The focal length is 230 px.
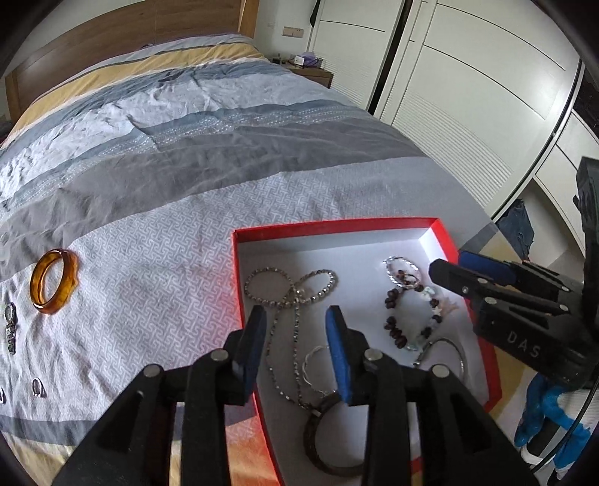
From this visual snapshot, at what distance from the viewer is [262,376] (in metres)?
0.14

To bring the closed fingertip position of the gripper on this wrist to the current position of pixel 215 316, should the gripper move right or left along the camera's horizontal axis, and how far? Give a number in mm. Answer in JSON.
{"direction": "left", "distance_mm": 60}

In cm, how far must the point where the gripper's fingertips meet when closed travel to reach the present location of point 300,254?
7.5

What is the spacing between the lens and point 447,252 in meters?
0.20

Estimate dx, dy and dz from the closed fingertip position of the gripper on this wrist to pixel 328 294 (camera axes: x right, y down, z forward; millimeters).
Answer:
(26, 1, 55)

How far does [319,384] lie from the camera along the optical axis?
0.15 metres

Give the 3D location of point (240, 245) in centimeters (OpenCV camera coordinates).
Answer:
(-4.2, -0.5, 17.1)

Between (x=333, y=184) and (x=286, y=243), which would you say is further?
(x=333, y=184)

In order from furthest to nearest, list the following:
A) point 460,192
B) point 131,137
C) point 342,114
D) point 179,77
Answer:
1. point 179,77
2. point 342,114
3. point 460,192
4. point 131,137

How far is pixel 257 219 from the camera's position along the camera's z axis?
213mm

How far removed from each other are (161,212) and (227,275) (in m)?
0.10

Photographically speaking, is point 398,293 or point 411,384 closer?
point 411,384

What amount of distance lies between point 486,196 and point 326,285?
3.366 ft

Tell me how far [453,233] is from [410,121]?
1.03 m

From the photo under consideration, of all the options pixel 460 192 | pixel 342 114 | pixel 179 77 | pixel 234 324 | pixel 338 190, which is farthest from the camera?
pixel 179 77

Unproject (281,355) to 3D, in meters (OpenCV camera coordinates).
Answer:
(-0.011, 0.075, 0.154)

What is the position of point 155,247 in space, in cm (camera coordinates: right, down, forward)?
(-12.6, -0.4, 17.8)

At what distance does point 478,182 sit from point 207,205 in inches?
42.69

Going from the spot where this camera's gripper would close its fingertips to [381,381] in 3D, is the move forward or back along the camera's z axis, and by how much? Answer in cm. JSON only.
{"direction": "back", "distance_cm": 6.8}

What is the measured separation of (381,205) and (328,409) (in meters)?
0.22

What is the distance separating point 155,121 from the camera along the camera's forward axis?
324 mm

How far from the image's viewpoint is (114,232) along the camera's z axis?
0.18 m

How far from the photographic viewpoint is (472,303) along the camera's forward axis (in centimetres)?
10.2

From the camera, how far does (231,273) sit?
18.1 cm

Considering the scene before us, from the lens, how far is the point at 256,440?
11.5cm

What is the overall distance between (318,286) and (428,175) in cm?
31.1

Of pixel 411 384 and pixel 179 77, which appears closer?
pixel 411 384
